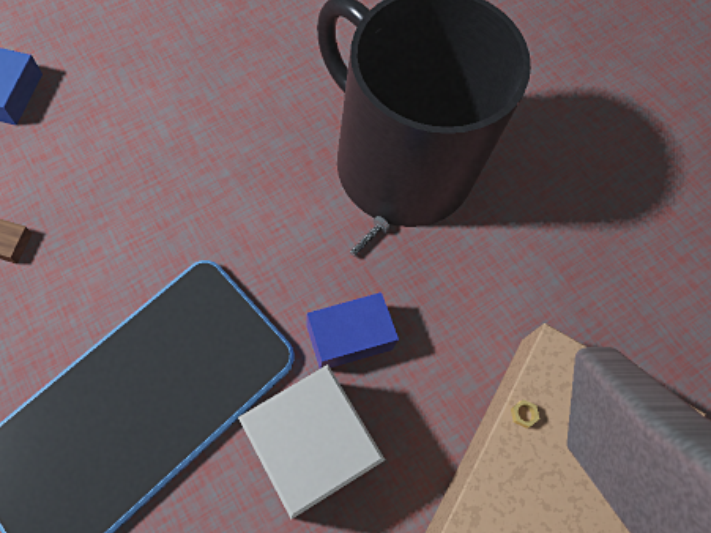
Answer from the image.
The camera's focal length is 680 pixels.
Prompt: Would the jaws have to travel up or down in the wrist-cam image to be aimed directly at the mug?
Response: Up.

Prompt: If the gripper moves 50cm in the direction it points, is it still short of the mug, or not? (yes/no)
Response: No.

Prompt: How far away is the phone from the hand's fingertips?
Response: 24.6cm.

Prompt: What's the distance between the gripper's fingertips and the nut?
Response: 22.9cm.

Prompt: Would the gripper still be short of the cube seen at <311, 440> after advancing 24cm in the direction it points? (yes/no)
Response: No.

